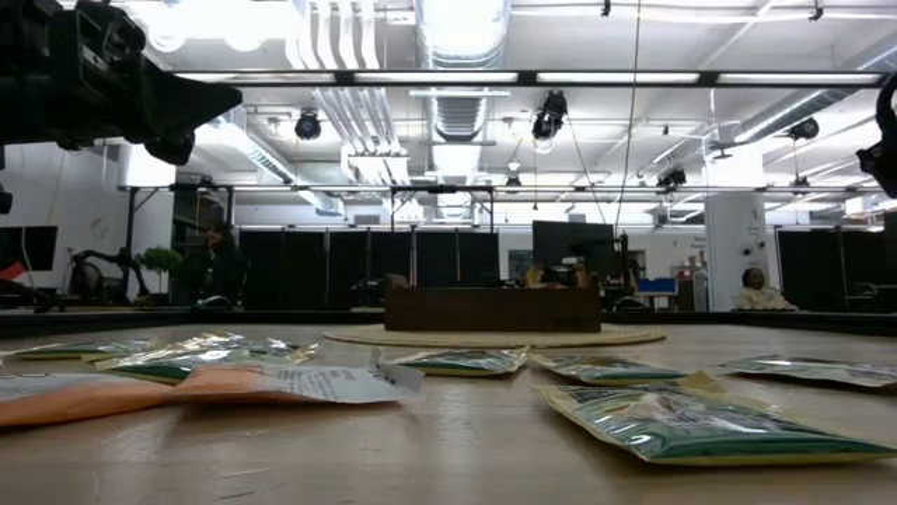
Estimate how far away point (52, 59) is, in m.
0.310
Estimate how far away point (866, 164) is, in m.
0.264
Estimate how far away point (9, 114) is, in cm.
36.8
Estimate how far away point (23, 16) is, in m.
0.384
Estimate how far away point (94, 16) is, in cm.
38.2
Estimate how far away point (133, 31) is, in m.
0.415
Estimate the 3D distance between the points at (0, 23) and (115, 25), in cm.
8.3
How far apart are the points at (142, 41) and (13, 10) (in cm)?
8.9
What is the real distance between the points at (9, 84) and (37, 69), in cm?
4.2
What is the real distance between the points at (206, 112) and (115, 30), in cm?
9.9
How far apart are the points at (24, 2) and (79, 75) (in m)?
0.159
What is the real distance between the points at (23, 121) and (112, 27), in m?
0.106
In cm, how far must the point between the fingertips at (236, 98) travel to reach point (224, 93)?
1.0
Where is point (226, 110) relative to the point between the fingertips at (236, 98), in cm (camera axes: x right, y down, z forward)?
-1.0, 1.0, 0.2
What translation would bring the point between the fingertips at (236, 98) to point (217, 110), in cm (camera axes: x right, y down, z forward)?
-1.4, 1.2, -0.5
